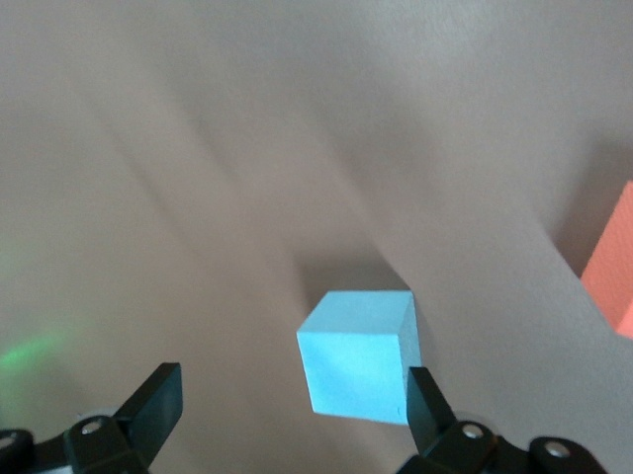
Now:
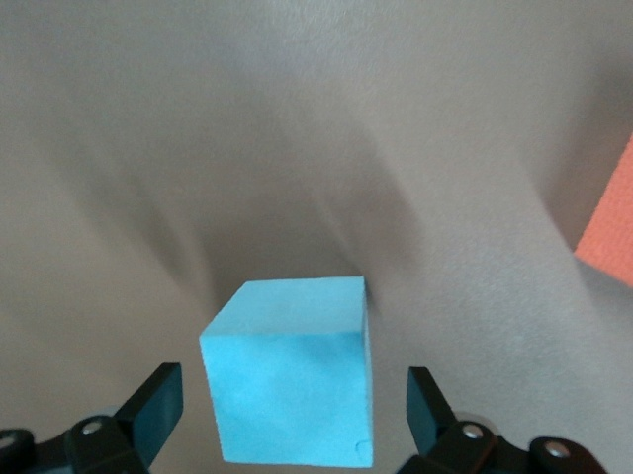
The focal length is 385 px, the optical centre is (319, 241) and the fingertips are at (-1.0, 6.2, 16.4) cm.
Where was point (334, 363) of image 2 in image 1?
[381, 354]
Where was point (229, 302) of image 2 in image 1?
[316, 308]
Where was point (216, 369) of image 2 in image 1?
[307, 354]
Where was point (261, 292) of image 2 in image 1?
[337, 301]
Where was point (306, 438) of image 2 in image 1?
[364, 402]
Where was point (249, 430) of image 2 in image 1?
[329, 393]
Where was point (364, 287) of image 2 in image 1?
[410, 300]
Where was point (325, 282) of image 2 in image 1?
[382, 295]
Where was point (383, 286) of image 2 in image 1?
[427, 298]
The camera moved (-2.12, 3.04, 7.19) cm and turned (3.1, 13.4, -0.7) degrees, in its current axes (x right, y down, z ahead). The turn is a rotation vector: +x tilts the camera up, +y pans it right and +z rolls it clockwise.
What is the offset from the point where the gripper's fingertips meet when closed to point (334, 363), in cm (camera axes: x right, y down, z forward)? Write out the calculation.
Match in image 1: (381, 354)
Lens distortion: small
Corrected for the turn = (381, 354) rotated by (-3.1, -13.4, 0.7) degrees = (289, 376)
Disparity in x = 289 − 334 = -45 px
Pixels from centre = 289 − 319 = -30 px
Depth = (focal length × move right − pixels from centre × move ahead) / disparity = (385 × (-2.12) − (-30) × 7.19) / (-45) = (-816.2 − (-215.7)) / (-45) = -600.5 / (-45) = 13.3 cm
Right of the camera = (x − centre x) × depth / focal length = (334 − 319) × 13.3 / 385 = 0.5 cm
Down from the camera = (y − centre y) × depth / focal length = (363 − 241) × 13.3 / 385 = 4.2 cm
From the fingertips = (right, down, depth) − fingertips = (0.5, 4.2, 13.3) − (-1.0, 6.2, 16.4) = (1.5, -2.0, -3.1) cm
Between the fingers? no
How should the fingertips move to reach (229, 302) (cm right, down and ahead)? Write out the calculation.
Match in image 1: (316, 308)
Lens distortion: small
Corrected for the turn = (316, 308) rotated by (-3.1, -13.4, 0.7) degrees = (223, 332)
Disparity in y = 332 − 302 = 30 px
Pixels from centre = 332 − 241 = 91 px
Depth = (focal length × move down − pixels from centre × move ahead) / disparity = (385 × 3.04 − 91 × 7.19) / 30 = (1170.4 − 654.29) / 30 = 516.11 / 30 = 17.2 cm
Right of the camera = (x − centre x) × depth / focal length = (229 − 319) × 17.2 / 385 = -4.0 cm
Down from the camera = (y − centre y) × depth / focal length = (302 − 241) × 17.2 / 385 = 2.7 cm
From the fingertips = (right, down, depth) − fingertips = (-4.0, 2.7, 17.2) − (-1.0, 6.2, 16.4) = (-3.0, -3.5, 0.8) cm
Between the fingers? no
